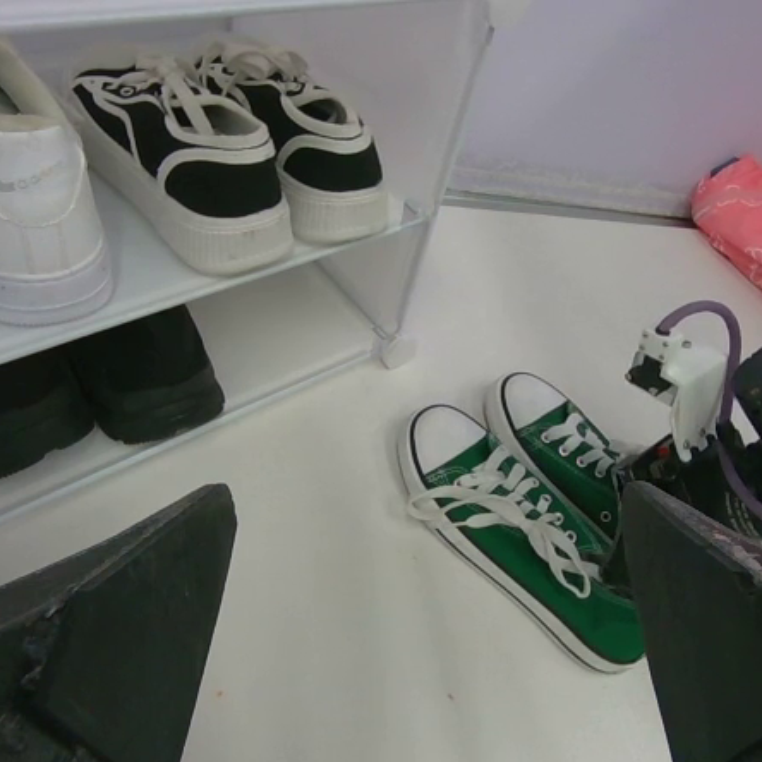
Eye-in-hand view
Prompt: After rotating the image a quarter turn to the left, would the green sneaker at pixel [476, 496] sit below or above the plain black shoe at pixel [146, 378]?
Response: Above.

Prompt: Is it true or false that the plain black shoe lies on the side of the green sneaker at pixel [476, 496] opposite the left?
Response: False.

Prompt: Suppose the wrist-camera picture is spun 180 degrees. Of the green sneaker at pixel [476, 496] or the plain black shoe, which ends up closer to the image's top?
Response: The green sneaker.

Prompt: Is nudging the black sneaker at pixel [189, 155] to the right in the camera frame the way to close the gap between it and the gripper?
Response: Yes.

